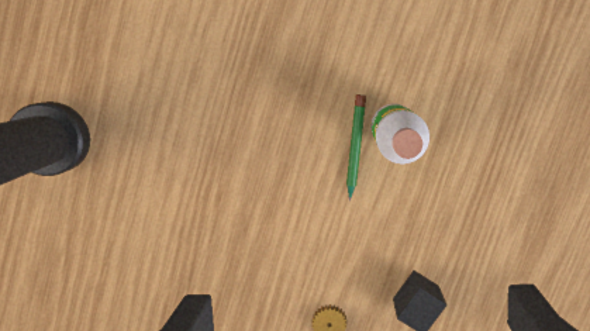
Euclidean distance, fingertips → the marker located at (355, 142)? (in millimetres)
399 mm.
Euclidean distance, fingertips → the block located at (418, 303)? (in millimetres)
436 mm.
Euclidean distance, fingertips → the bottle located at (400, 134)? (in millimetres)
298 mm.
